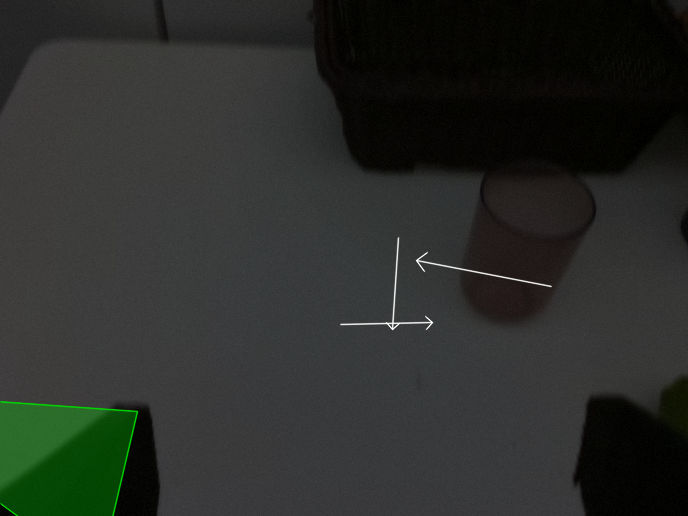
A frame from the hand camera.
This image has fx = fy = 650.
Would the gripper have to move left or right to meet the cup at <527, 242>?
right
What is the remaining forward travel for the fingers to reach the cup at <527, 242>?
about 9.8in
